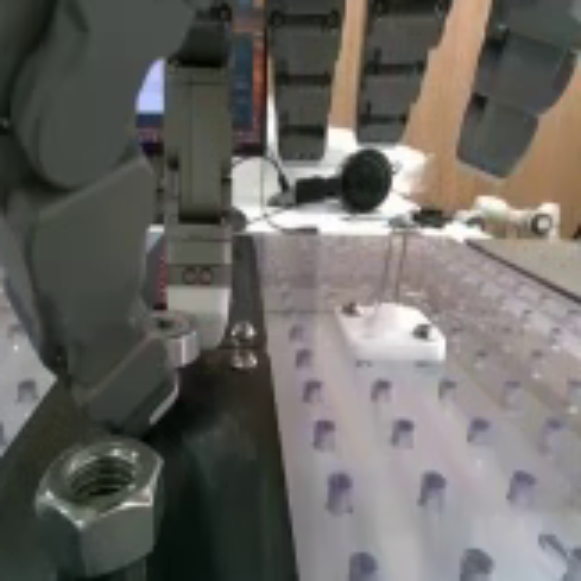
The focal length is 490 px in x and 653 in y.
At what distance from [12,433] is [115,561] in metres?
0.087

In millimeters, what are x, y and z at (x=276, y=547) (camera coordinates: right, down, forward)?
(-3, 37, 92)

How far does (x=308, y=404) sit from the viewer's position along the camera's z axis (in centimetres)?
16.0

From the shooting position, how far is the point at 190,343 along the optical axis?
0.139 m

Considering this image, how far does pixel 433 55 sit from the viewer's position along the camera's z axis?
2.502 metres

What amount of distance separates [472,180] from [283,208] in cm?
191.6

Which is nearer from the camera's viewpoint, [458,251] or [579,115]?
[458,251]

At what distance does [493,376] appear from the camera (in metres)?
0.187

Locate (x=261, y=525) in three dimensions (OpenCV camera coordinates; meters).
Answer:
(-0.006, 0.036, 0.097)

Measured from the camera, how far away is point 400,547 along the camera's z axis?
0.349ft

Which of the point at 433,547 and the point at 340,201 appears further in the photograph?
the point at 340,201

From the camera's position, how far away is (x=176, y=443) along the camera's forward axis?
0.396ft

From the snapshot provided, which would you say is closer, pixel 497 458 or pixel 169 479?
pixel 169 479

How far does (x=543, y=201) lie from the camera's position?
2.767 meters

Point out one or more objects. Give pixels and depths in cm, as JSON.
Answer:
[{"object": "black strip", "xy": [233, 532], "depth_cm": 9.4}, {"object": "hex nut", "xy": [101, 504], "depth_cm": 7.1}]

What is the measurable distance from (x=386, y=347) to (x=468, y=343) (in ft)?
0.155

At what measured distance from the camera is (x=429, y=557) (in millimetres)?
104

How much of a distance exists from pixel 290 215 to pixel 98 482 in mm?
872
